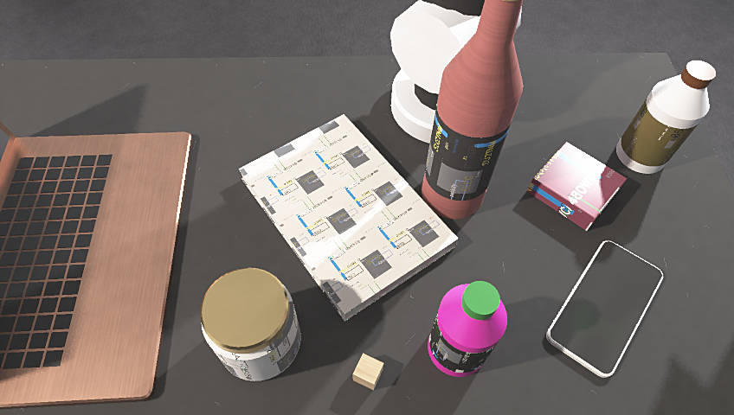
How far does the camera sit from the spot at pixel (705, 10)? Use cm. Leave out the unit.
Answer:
218
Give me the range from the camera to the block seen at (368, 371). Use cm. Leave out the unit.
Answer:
52
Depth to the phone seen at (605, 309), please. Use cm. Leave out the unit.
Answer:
57
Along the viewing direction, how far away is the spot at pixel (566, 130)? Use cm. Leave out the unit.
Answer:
72
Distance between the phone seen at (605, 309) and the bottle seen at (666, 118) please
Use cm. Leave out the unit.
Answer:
23
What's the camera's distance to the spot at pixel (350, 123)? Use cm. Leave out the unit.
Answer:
69
